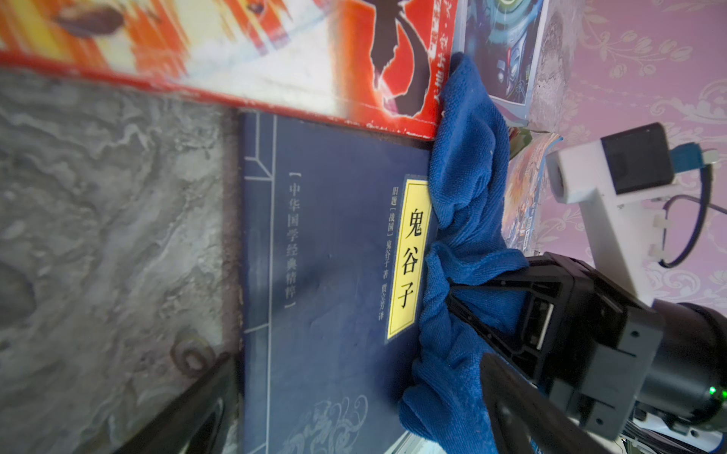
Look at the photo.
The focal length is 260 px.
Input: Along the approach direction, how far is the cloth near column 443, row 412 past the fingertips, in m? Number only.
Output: 0.026
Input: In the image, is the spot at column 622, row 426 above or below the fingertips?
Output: below
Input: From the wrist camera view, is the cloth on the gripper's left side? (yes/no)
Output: no
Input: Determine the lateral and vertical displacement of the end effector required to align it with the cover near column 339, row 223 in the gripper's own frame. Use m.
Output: left by 0.010; up by 0.036
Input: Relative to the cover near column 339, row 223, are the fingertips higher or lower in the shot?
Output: lower
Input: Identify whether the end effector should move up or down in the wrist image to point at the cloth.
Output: down
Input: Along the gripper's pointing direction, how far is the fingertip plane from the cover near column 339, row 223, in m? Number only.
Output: 0.040
